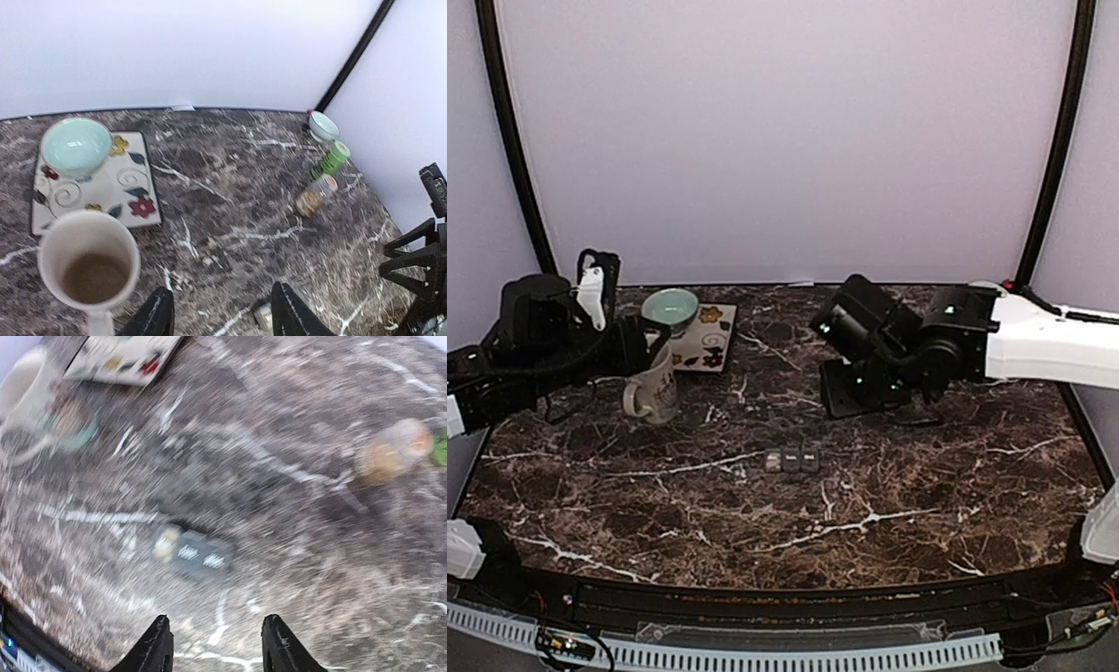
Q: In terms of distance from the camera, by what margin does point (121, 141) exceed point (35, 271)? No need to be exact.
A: ~19 cm
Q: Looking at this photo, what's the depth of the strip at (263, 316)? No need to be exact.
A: ~30 cm
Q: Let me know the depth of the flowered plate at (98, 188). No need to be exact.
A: ~36 cm
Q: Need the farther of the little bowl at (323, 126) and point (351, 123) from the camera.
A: Point (351, 123)
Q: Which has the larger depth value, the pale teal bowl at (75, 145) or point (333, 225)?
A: Point (333, 225)
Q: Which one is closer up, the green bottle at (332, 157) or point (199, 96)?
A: The green bottle at (332, 157)
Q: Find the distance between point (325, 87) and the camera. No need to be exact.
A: ~81 cm
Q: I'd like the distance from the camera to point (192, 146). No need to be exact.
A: ~51 cm
